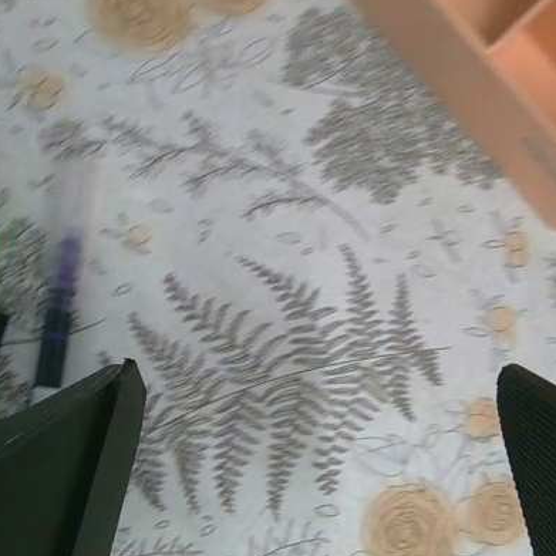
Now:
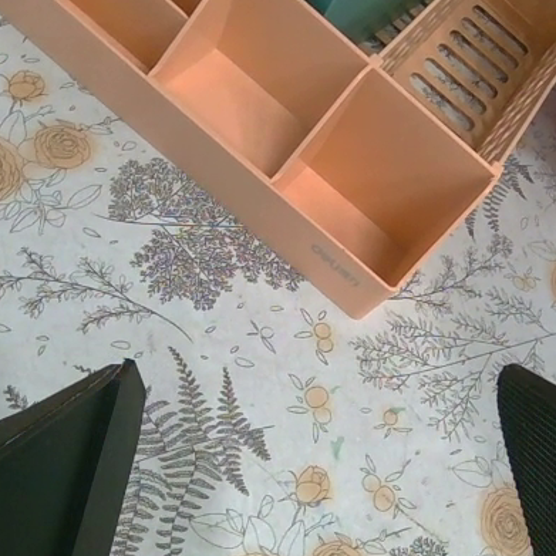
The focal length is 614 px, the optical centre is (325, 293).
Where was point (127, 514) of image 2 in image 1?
[285, 427]
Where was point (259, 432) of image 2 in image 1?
[432, 354]
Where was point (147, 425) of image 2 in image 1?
[310, 336]
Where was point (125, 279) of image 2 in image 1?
[298, 159]
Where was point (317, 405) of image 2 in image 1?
[501, 329]
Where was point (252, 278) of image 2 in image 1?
[441, 169]
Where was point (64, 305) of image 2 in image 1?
[229, 185]
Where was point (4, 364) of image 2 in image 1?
[165, 249]
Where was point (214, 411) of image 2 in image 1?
[384, 324]
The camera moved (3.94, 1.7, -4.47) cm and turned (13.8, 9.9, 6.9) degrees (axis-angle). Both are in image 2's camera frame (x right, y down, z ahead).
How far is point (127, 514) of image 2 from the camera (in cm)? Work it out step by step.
Match in image 1: (285, 427)
Lens distortion: small
Without the rotation = (285, 427) rotated by (-13.8, -9.9, -6.9) degrees = (195, 611)
Parallax in y = 611 - 514 = 97 px
Pixels from centre = 611 - 293 = 318 px
Depth = (focal length × move down - pixels from centre × move ahead) / parallax = (614 × 1.7 - 318 × (-4.47)) / 97 = (1043.8 - (-1421.46)) / 97 = 2465.26 / 97 = 25.4 cm
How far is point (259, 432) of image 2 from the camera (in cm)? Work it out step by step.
Match in image 1: (432, 354)
Lens distortion: small
Without the rotation = (432, 354) rotated by (-13.8, -9.9, -6.9) degrees = (343, 500)
Parallax in x = 343 - 259 = 84 px
Pixels from centre = 343 - 325 = 18 px
Depth = (focal length × move right - pixels from centre × move ahead) / parallax = (614 × 3.94 - 18 × (-4.47)) / 84 = (2419.16 - (-80.46)) / 84 = 2499.62 / 84 = 29.8 cm
